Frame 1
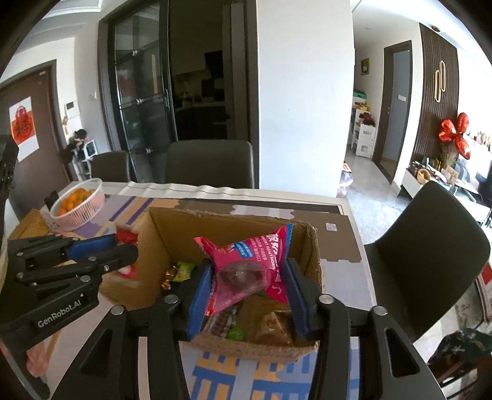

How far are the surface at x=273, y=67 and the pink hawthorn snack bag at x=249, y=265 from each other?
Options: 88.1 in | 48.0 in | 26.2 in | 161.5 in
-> 48.0 in
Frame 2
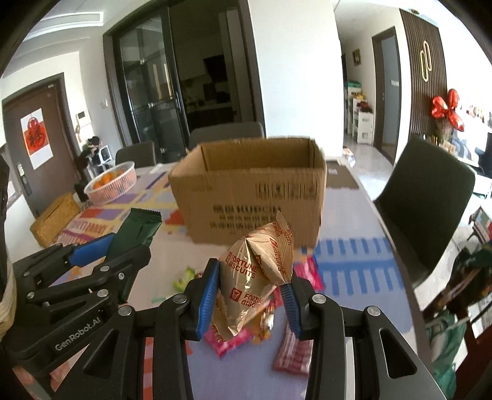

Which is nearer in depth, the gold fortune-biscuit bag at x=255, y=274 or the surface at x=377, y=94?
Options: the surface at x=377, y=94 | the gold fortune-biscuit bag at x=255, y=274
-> the gold fortune-biscuit bag at x=255, y=274
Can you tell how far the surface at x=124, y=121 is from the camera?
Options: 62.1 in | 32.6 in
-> 62.1 in
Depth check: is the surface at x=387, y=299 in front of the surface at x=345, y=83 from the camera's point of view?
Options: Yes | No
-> Yes
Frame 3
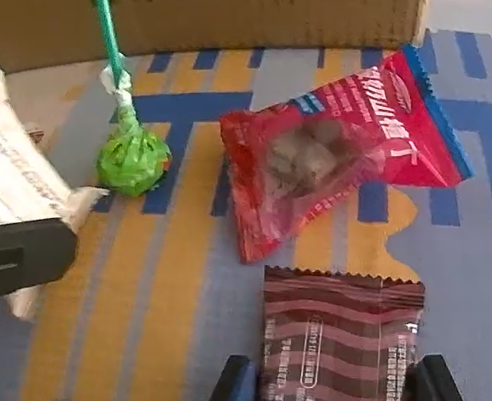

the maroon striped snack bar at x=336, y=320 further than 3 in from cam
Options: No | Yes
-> Yes
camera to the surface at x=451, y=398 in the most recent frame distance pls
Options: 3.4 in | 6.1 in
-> 3.4 in
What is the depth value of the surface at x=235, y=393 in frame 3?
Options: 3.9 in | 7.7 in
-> 3.9 in
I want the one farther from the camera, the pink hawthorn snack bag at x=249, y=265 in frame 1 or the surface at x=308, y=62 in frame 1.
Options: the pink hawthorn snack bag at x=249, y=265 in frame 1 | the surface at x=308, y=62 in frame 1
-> the surface at x=308, y=62 in frame 1
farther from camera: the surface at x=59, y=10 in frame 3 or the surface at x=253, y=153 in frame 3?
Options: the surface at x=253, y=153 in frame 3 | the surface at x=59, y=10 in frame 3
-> the surface at x=59, y=10 in frame 3
